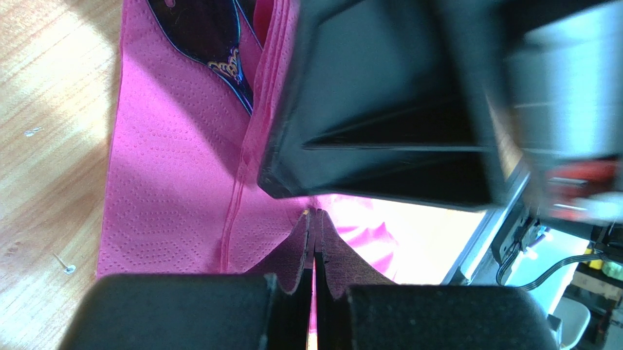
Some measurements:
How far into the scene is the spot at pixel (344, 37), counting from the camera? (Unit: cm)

about 6.2 cm

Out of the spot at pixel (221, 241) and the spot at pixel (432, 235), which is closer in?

the spot at pixel (221, 241)

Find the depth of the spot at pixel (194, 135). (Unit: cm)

about 11.4 cm

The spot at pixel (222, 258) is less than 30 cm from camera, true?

yes

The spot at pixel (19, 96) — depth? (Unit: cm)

about 8.3 cm

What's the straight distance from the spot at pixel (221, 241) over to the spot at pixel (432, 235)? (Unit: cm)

about 18.2 cm

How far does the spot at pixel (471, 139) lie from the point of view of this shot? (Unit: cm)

about 6.5 cm

